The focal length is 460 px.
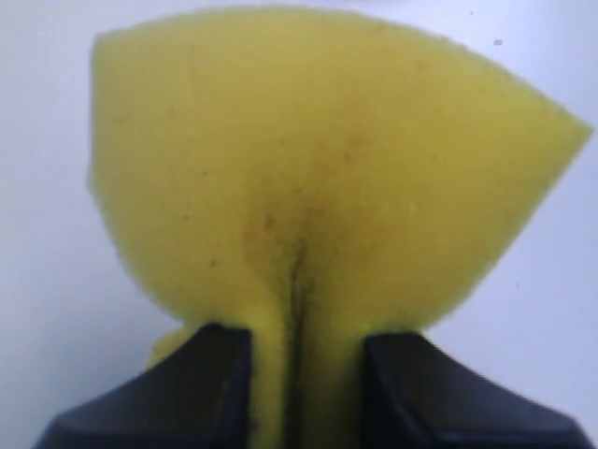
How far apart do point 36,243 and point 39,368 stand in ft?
0.19

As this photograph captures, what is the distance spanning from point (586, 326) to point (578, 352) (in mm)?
14

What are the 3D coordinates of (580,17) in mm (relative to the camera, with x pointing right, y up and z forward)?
(171, 112, 279)

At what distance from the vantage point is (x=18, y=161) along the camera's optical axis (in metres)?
0.23

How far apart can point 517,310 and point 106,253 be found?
0.687ft

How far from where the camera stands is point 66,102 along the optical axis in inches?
9.53

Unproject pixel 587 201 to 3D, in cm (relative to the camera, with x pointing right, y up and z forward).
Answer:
(15.9, 0.1, 25.5)

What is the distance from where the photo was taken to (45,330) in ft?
0.72

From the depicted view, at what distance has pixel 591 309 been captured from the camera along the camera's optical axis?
9.54 inches

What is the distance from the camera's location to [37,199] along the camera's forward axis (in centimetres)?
23.1

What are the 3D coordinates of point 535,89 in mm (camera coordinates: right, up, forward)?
(136, 65, 266)

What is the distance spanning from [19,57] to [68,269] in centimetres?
11.6

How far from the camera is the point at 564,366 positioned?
9.25 inches

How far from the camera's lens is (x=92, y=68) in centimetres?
24.7

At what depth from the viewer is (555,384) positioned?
0.23 meters

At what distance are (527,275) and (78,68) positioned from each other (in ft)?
0.85

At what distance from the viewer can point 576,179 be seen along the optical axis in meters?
0.26

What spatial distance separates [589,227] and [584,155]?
4.1 cm
